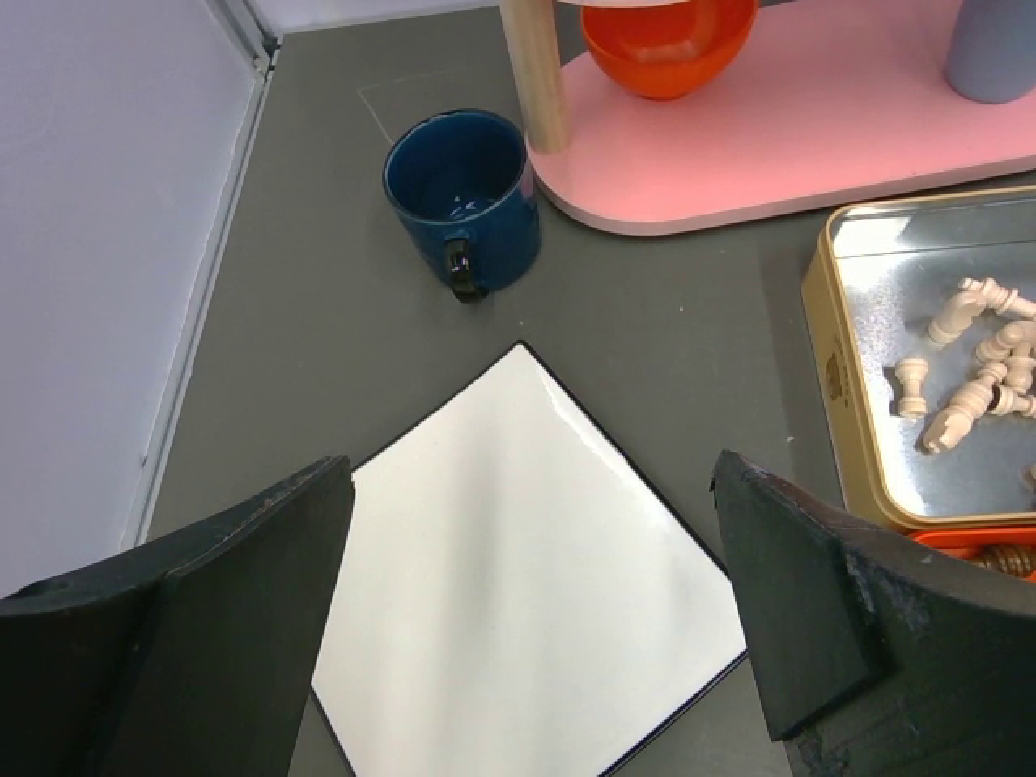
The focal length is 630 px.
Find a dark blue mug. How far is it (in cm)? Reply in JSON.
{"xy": [462, 195], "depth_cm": 44.2}
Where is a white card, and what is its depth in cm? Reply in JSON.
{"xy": [488, 536], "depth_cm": 35.7}
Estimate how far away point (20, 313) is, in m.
0.388
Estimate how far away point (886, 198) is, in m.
0.410
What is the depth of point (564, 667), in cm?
32.2
